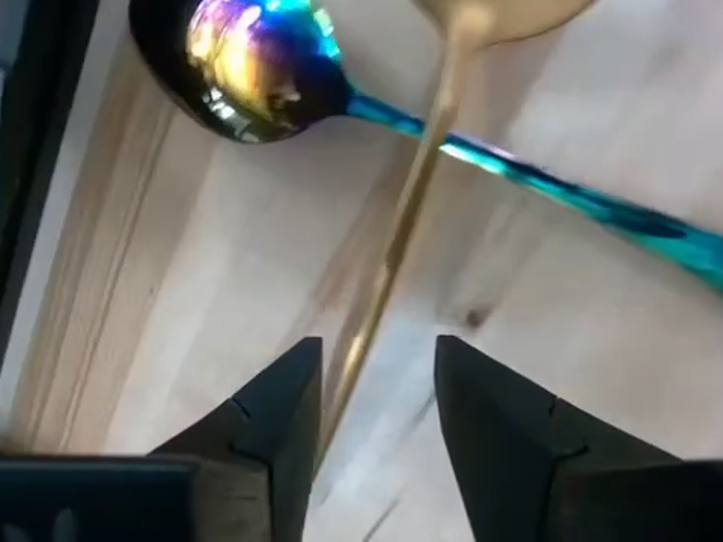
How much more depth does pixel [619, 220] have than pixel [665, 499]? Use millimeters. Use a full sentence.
In this image, pixel [619, 220] is behind pixel [665, 499] by roughly 61 mm.
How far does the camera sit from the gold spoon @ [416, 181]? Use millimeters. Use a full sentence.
Measured from the camera, the gold spoon @ [416, 181] is 107 mm away.
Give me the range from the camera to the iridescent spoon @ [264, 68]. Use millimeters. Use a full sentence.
Relative to the camera, the iridescent spoon @ [264, 68] sits at a depth of 91 mm.
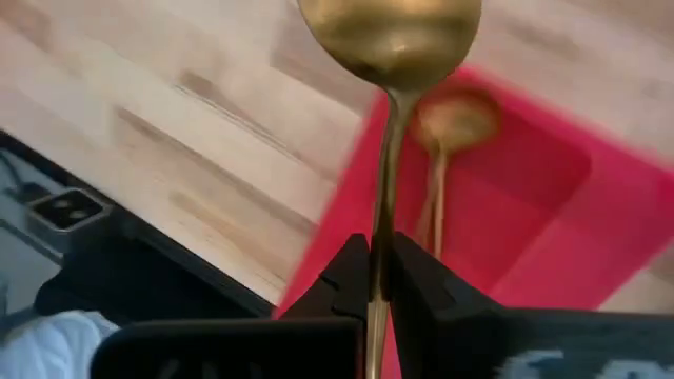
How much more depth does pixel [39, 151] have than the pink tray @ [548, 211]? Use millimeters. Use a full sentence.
In this image, pixel [39, 151] is behind the pink tray @ [548, 211] by roughly 133 mm.
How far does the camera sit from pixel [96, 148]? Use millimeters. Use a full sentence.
Measured from the camera, pixel [96, 148] is 307 mm away.
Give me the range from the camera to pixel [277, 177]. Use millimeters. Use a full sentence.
Relative to the camera, pixel [277, 177] sits at a depth of 254 mm.
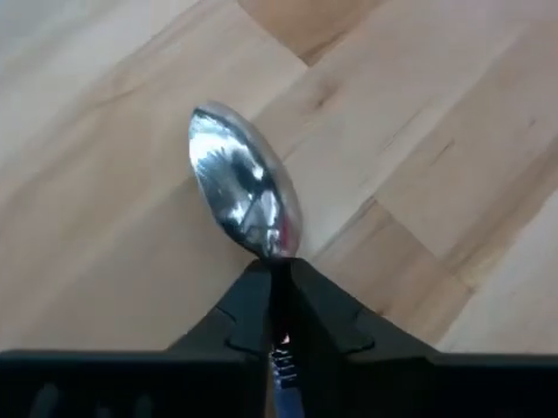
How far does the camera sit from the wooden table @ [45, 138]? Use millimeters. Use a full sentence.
Measured from the camera, the wooden table @ [45, 138] is 96 mm away.
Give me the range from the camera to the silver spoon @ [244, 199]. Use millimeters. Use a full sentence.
Relative to the camera, the silver spoon @ [244, 199] sits at a depth of 94 mm.
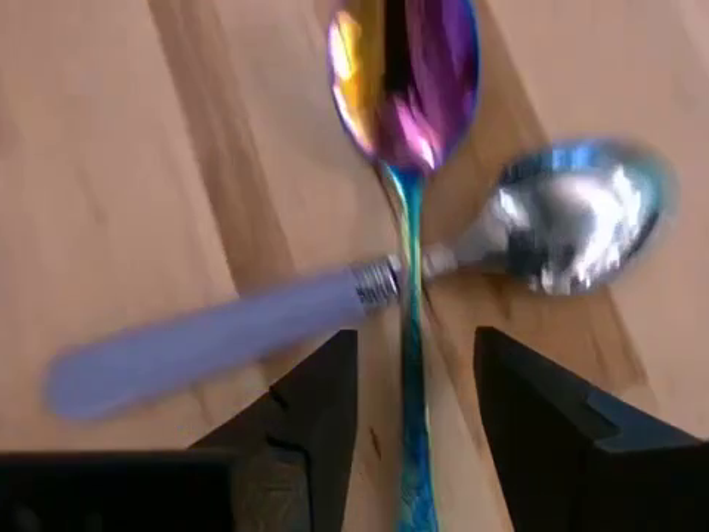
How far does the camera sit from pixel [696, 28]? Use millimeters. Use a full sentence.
Measured from the camera, pixel [696, 28] is 116 mm away.
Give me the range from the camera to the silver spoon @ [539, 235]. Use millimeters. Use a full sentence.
Relative to the camera, the silver spoon @ [539, 235] sits at a depth of 108 mm.
